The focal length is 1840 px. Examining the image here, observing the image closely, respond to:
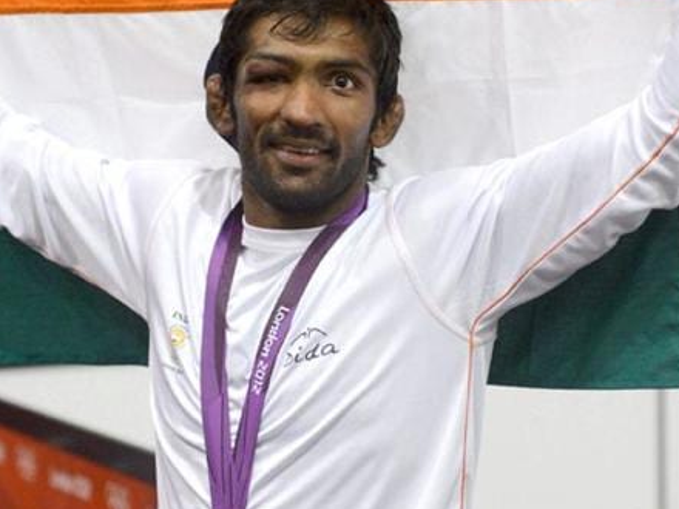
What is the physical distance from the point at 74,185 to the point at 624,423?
111cm

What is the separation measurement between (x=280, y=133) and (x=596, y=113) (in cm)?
43

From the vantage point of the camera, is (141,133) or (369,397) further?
(141,133)

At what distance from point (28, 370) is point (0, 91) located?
2.08m

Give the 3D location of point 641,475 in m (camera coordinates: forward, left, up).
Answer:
(3.13, -0.51, -0.37)

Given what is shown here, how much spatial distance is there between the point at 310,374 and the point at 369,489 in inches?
6.2

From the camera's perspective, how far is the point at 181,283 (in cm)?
243

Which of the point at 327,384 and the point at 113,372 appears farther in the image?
the point at 113,372

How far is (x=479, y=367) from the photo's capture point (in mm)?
2306

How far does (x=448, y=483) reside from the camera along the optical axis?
227 centimetres

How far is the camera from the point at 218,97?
2442 millimetres

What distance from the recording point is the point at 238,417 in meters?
2.32

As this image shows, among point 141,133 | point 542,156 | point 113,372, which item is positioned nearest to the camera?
point 542,156

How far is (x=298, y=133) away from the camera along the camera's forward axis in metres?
2.25

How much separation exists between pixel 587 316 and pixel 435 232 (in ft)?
0.93

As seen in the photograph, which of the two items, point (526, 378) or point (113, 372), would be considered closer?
point (526, 378)

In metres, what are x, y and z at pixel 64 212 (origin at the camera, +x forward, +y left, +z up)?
(2.62, 0.39, 0.06)

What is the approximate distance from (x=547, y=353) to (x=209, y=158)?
604 mm

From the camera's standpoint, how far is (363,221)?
92.0 inches

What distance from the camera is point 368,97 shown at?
7.56 feet

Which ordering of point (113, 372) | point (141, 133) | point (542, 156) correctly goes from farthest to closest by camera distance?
1. point (113, 372)
2. point (141, 133)
3. point (542, 156)

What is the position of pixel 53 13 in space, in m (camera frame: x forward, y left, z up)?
(2.87, 0.45, 0.38)

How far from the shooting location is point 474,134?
98.8 inches
